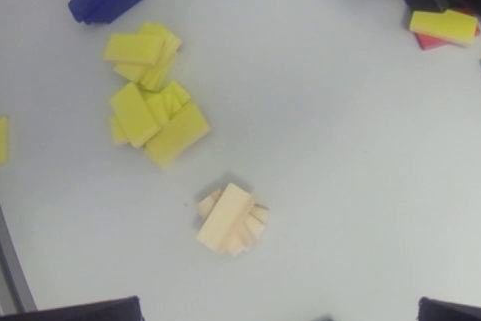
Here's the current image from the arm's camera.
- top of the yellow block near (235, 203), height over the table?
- 1.9 cm.
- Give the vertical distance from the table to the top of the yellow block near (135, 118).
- 3.0 cm.
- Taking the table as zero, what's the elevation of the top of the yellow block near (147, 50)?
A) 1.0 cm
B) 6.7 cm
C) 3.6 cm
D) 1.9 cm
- C) 3.6 cm
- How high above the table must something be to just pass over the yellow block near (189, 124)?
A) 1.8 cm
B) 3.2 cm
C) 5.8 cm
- A) 1.8 cm
